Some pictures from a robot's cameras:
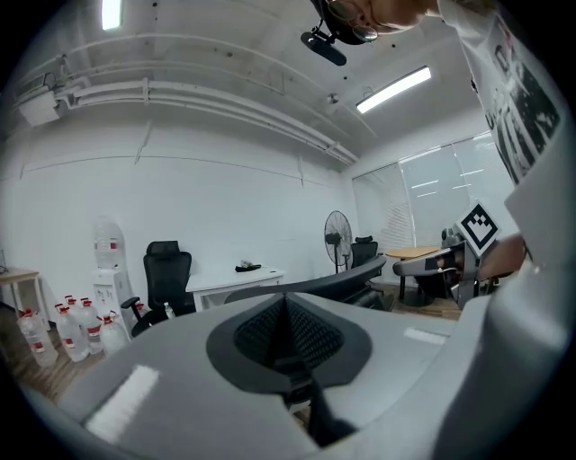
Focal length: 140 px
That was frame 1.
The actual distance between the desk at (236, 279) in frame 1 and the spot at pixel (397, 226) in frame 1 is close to 9.9 feet.
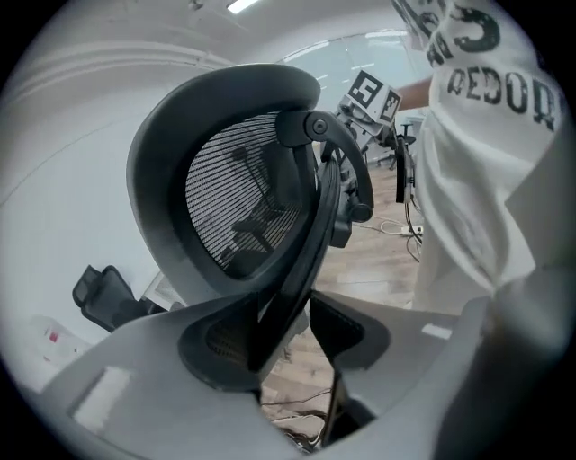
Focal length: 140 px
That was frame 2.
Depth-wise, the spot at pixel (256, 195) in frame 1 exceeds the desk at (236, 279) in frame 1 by 2.5 feet.
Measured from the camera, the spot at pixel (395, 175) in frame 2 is 5.8 feet away.
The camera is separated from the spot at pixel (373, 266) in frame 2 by 3.3 feet.
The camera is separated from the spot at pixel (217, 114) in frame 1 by 5.7 feet.
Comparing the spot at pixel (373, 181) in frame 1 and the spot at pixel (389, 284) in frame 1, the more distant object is the spot at pixel (373, 181) in frame 1.
